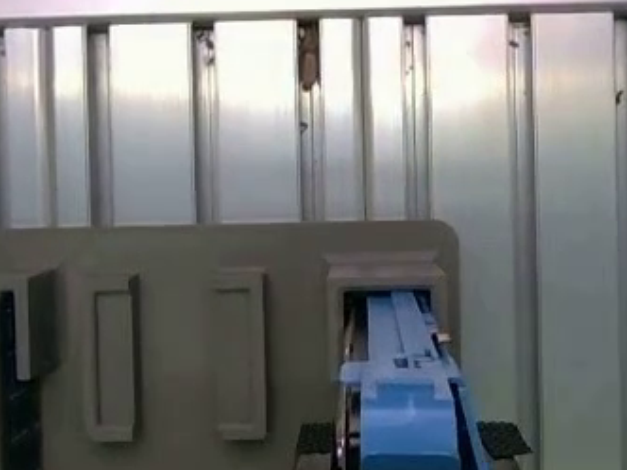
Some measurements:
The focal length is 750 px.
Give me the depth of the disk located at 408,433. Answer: 0.123 metres.
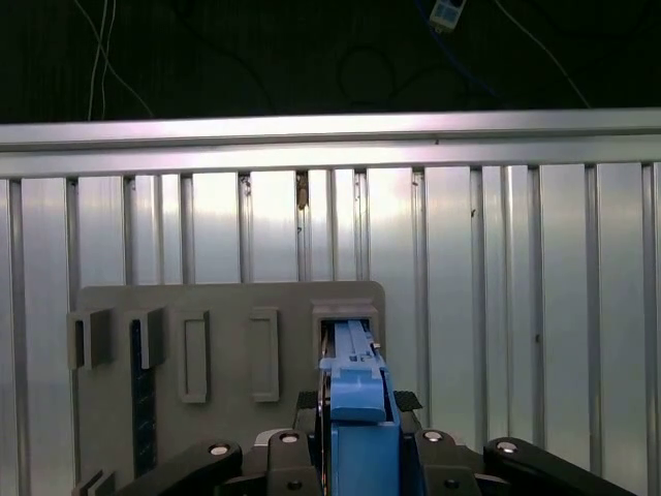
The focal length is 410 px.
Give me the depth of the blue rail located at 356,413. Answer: 0.120 metres.
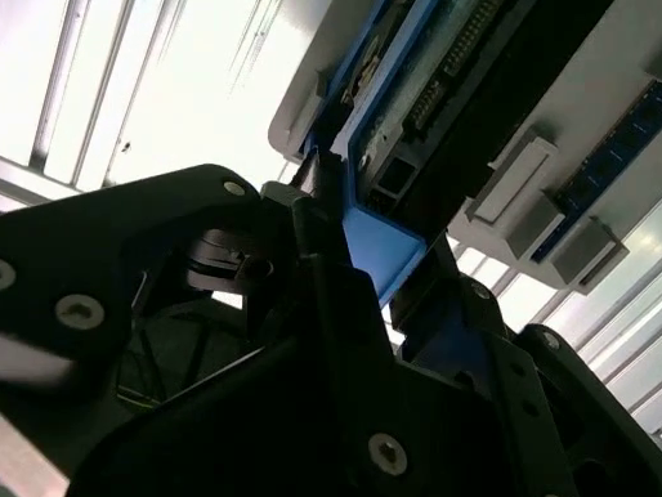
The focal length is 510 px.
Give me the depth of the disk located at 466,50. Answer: 0.098 metres.
